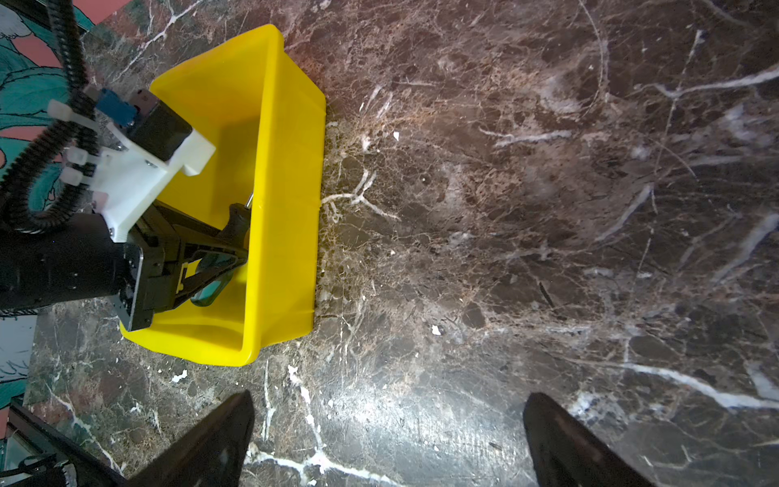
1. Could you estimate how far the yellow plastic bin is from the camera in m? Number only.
0.192
